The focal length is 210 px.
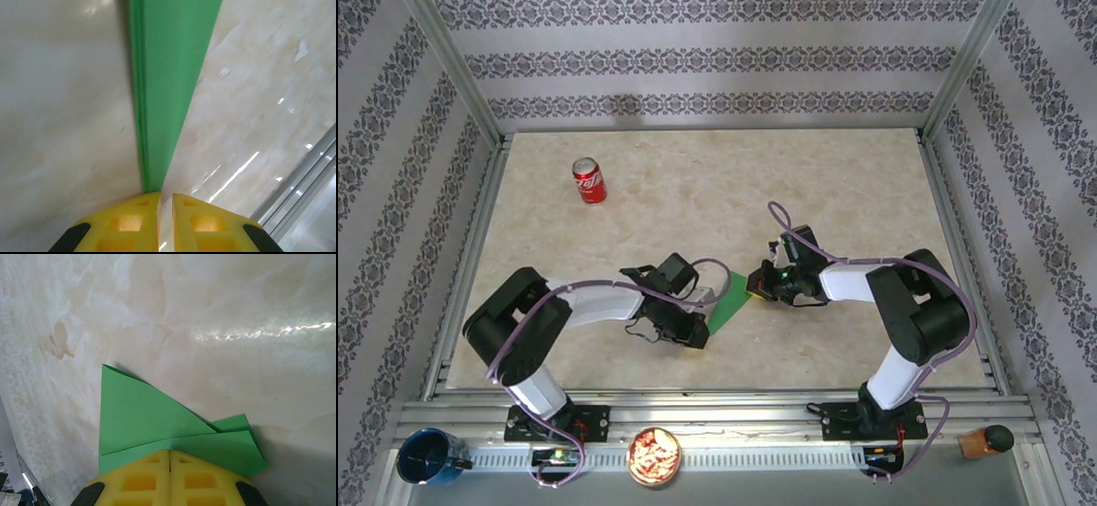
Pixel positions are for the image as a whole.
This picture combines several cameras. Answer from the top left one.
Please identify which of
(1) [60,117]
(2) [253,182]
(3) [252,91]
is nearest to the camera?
(1) [60,117]

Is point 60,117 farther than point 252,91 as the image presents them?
No

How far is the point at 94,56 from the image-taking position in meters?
0.06

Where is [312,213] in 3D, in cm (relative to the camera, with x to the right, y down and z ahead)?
(18.6, 10.8, 25.7)

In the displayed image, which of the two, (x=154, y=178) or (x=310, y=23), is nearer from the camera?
(x=154, y=178)

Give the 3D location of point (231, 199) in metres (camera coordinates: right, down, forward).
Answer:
(0.043, 0.046, 0.132)

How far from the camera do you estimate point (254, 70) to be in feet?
0.33

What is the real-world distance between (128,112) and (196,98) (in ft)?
0.10

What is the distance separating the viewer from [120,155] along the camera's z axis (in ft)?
0.25

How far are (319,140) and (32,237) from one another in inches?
8.69

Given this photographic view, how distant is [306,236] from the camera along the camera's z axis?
0.28 metres

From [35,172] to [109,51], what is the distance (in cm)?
4.2

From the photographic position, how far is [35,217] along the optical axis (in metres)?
0.07

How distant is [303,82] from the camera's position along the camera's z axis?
133 millimetres

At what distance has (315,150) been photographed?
189 millimetres

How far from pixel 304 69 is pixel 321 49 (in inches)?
0.76

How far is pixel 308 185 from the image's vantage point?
21.2cm
